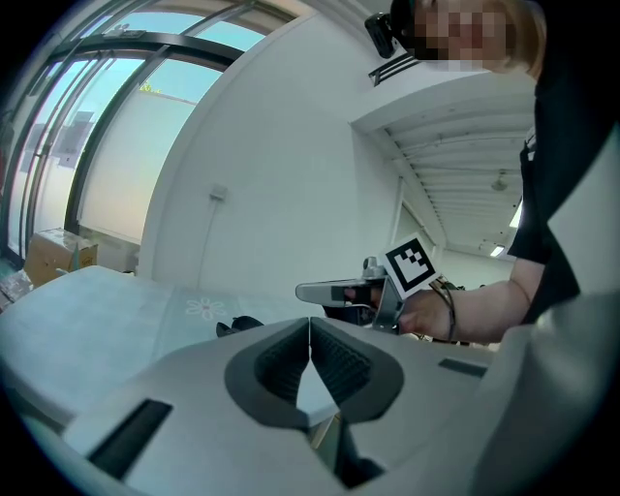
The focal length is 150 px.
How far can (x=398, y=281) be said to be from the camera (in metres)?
0.15

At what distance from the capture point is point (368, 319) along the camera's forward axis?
197 mm

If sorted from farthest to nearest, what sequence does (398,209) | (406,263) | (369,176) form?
(398,209) > (369,176) > (406,263)

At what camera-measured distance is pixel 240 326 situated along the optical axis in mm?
405

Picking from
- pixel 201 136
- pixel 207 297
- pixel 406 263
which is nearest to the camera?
pixel 406 263

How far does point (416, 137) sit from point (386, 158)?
0.45m

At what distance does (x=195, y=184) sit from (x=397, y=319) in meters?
1.03

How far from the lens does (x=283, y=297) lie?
1095mm

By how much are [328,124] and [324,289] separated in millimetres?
1458

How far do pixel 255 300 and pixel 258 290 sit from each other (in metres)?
0.33

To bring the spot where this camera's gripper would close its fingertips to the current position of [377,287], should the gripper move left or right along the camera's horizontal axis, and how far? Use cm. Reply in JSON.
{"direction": "right", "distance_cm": 7.8}

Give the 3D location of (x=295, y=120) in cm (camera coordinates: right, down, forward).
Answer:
(-10.8, -98.3, 91.7)

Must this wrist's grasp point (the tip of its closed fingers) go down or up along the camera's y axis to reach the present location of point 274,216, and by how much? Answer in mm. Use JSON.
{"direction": "up", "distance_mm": 266}

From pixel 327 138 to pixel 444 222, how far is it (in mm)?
3596

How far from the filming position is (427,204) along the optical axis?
7.719 feet

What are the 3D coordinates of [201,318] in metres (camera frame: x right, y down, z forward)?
(-0.359, 0.234, 0.389)

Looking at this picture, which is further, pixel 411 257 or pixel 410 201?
pixel 410 201

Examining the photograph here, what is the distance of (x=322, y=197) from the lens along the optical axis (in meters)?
1.15

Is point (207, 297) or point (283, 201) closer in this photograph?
point (207, 297)

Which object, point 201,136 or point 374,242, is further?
point 374,242

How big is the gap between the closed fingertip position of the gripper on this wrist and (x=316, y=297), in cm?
8.6

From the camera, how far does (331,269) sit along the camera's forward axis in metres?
1.32

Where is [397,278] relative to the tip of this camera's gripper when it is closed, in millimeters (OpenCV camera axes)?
(93, -18, 42)

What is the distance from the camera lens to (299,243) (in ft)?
3.62

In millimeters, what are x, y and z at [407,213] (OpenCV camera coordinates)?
(1771, -620, 2342)

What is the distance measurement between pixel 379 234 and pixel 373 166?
31.73 inches

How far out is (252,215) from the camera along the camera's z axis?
890 mm
